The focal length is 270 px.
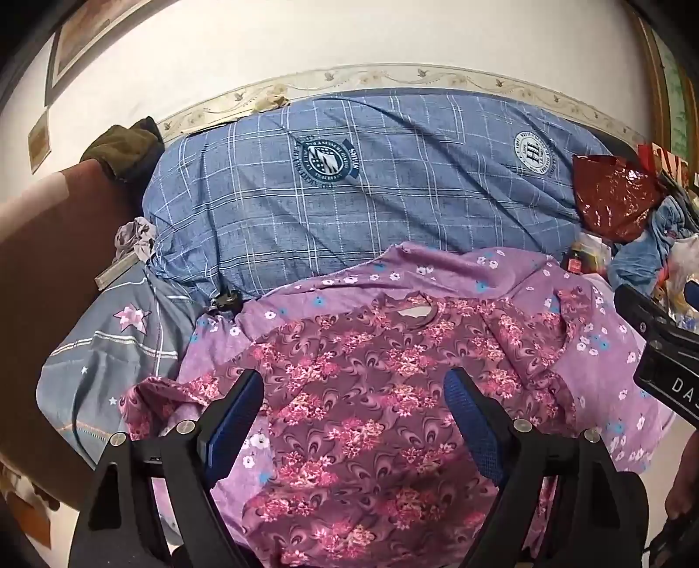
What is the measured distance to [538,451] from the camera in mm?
51

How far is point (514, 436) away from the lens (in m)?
0.060

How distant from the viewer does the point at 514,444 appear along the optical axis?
58 millimetres

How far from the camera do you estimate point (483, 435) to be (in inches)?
2.76

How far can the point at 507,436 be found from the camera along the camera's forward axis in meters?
0.061
